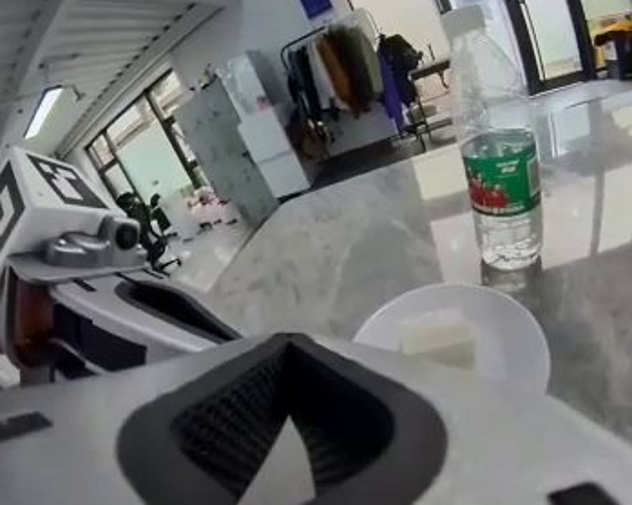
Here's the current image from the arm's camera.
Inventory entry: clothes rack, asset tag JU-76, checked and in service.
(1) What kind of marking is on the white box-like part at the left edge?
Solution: A black-and-white square marker pattern
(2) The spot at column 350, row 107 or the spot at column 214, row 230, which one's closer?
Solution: spot at column 350, row 107
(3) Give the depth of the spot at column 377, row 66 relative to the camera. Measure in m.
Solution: 2.25
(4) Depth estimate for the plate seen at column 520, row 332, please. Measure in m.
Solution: 0.19
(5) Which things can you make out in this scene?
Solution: Bottle, plate, table, clothes on a rack, windows, gripper
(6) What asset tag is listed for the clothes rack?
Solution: The clothes rack's asset tag is JU-76.
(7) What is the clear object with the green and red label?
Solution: It is a plastic bottle.
